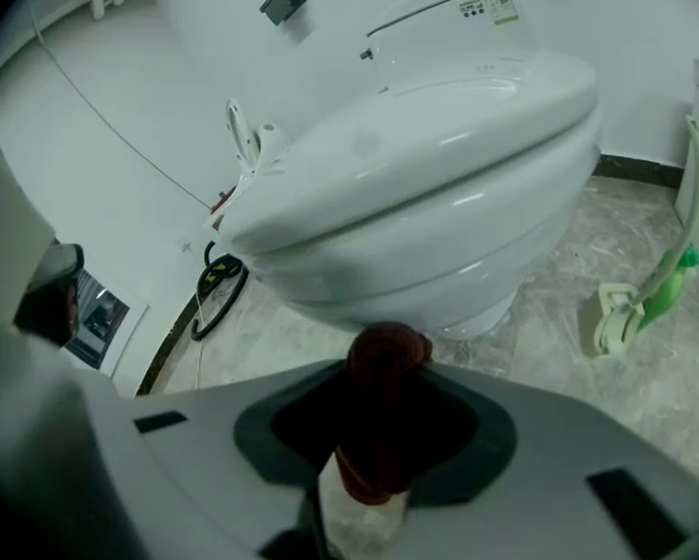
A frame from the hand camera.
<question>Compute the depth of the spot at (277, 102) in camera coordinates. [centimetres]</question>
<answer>approximately 90.5 cm</answer>
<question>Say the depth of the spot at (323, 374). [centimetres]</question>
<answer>approximately 8.5 cm</answer>
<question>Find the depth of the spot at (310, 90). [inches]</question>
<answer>approximately 29.9 in</answer>
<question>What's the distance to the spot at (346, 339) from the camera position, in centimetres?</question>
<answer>approximately 57.5 cm</answer>
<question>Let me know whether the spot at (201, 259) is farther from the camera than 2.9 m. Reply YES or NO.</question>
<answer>NO</answer>
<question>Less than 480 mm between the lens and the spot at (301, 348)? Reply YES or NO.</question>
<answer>NO</answer>
